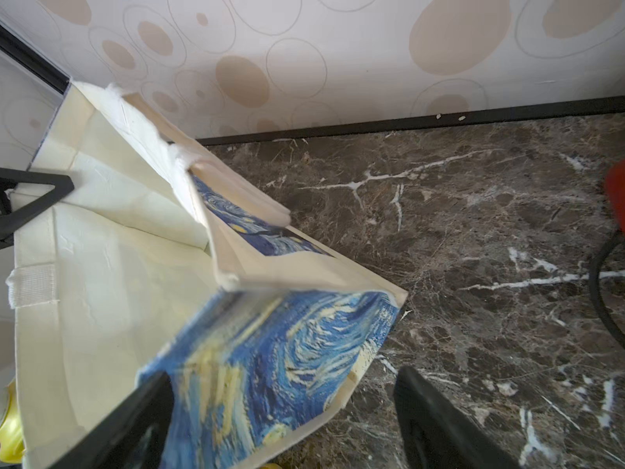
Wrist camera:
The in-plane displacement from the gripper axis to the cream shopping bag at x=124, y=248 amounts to 0.179 m left and 0.057 m down.
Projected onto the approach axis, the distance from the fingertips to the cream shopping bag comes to 0.190 m.
